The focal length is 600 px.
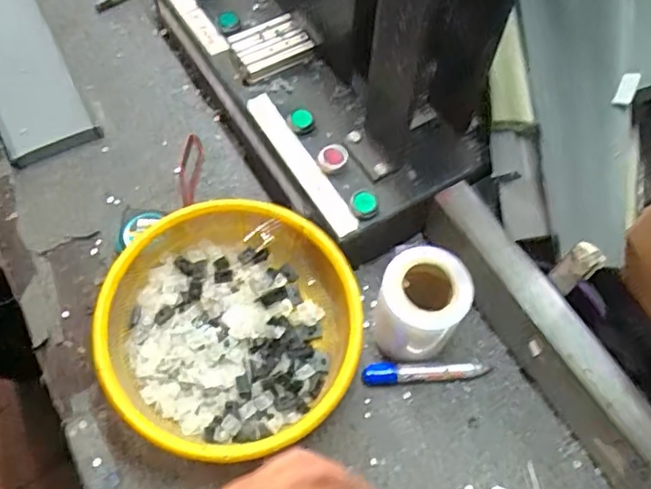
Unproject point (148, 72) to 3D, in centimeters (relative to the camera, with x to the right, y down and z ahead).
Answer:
(-22.0, -21.4, 74.4)

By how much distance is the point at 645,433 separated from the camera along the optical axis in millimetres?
499

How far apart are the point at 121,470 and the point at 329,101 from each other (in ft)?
1.369

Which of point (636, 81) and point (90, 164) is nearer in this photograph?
point (636, 81)

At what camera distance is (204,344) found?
57.1 cm

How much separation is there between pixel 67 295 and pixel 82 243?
0.206 ft

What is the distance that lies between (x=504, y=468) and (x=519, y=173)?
279 mm

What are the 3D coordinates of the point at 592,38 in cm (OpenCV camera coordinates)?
(24.4, -18.8, 54.5)

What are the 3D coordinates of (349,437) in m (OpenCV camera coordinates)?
(0.023, 0.182, 0.561)

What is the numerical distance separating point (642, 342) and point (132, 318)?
0.478 m

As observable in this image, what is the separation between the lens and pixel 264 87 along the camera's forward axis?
634 millimetres

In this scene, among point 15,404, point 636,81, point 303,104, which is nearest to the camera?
point 636,81

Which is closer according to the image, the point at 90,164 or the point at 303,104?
the point at 303,104

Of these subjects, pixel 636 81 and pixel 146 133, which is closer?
pixel 636 81

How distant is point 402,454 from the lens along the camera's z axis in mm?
558

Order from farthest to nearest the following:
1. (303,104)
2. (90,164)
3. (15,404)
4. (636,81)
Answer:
(15,404) → (90,164) → (303,104) → (636,81)

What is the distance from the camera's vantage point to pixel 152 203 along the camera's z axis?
2.181ft

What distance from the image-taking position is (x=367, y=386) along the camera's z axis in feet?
1.905

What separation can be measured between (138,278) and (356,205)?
22.1 centimetres

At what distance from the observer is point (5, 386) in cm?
140.2

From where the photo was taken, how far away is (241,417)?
53.1 centimetres

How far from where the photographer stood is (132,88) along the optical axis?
745 millimetres

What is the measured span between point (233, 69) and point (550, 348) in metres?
0.431
